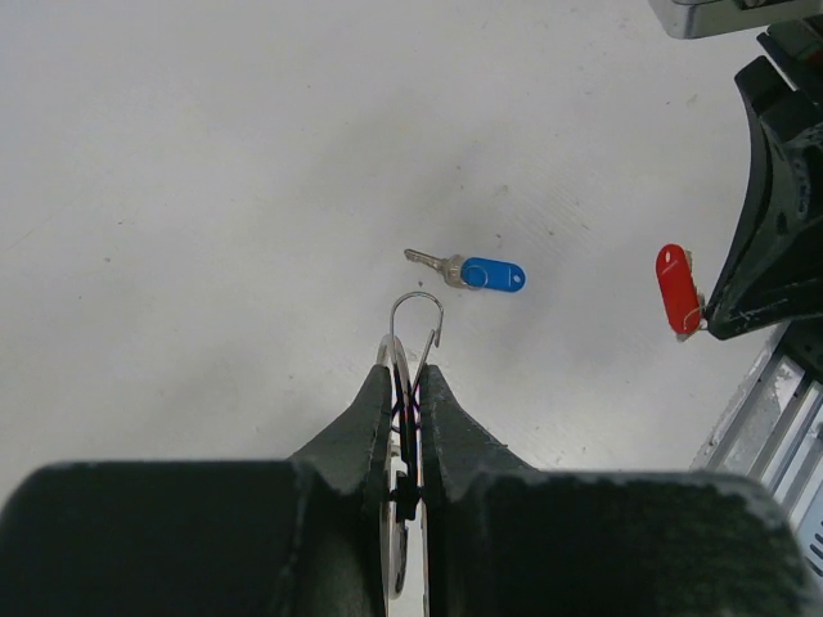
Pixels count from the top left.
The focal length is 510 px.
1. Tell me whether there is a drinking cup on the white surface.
No, there isn't.
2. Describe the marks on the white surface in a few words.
Small dark specks and faint smudges
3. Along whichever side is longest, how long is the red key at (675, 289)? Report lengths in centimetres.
4.6
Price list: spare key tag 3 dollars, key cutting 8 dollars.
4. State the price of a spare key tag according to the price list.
3 dollars
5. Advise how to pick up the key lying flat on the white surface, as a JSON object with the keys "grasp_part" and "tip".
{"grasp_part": "the plastic tag", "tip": "Close the fingers gently across the tag's narrow sides and lift straight up."}
